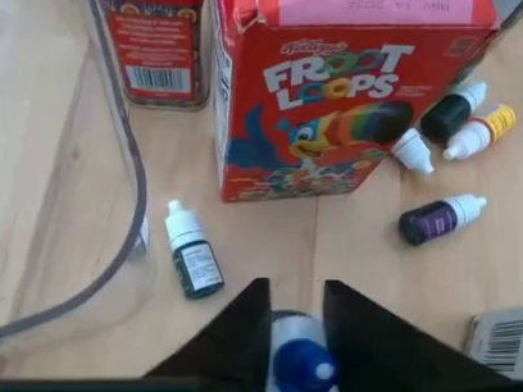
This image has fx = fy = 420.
**Is the bottle at pixel [194, 256] small enough across to fit a 30 millimeters opening?**
yes

**Work out how long the bottle at pixel [194, 256] is. I need it in millimetres. Roughly is fine. Just the number.**
49

**Between the red cereal box at pixel [339, 64] and the bottle at pixel [194, 256], which is at greater depth?**
bottle

